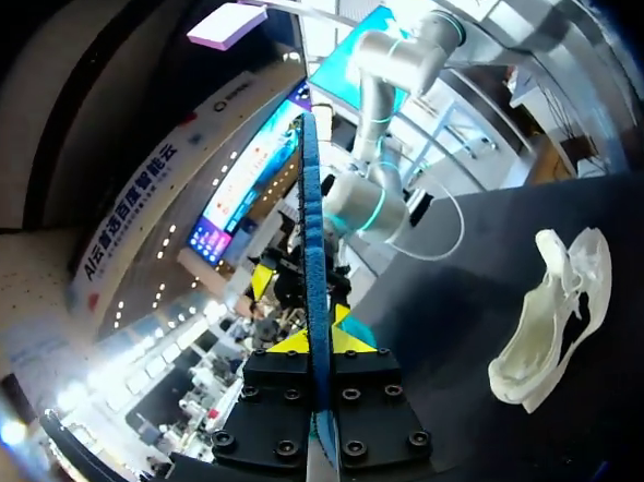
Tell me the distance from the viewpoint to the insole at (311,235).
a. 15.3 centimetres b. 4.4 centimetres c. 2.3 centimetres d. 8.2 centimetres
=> d
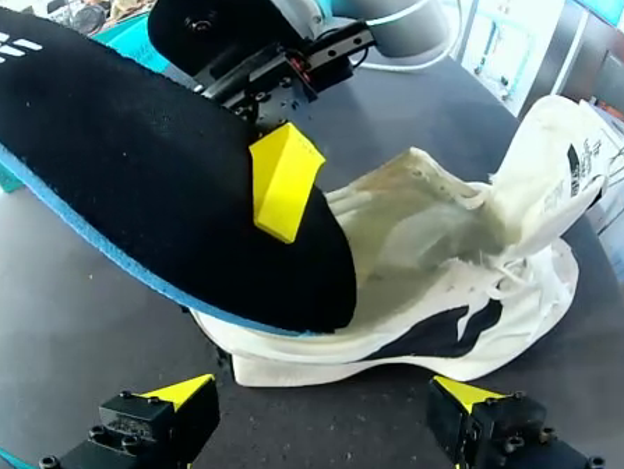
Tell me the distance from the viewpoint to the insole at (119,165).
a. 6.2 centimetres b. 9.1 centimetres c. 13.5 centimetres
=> a
